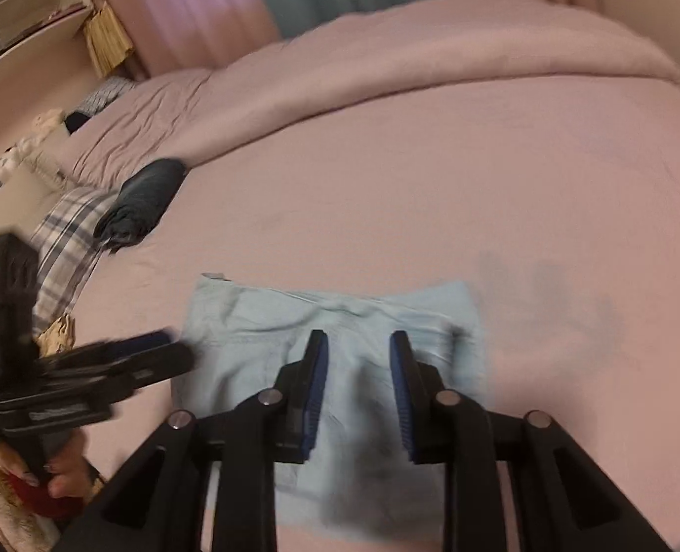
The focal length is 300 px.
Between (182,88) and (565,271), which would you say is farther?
(182,88)

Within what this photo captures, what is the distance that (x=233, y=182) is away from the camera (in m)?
0.481

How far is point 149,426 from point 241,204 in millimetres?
331

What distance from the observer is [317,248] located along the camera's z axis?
30.1 cm

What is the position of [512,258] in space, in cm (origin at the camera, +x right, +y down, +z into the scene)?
(12.9, -1.2, 20.3)

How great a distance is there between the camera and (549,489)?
4.5 cm

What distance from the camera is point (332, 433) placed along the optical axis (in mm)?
184

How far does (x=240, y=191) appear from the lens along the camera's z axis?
45.2 centimetres

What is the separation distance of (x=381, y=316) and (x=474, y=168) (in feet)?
0.589

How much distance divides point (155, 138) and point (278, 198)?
0.789m

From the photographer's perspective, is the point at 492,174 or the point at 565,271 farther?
the point at 492,174

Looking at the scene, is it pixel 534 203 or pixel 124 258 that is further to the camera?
pixel 124 258

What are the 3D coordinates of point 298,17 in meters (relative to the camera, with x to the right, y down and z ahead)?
(-0.217, -1.164, 0.999)

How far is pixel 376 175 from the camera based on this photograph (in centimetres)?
32.7

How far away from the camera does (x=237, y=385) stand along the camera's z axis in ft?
0.764

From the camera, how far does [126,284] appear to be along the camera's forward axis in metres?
0.468

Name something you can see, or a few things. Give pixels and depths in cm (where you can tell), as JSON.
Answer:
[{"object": "plaid cloth", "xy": [64, 238]}, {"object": "dark rolled garment", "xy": [143, 198], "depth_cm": 51.9}]

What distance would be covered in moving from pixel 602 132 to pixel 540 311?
0.248 metres
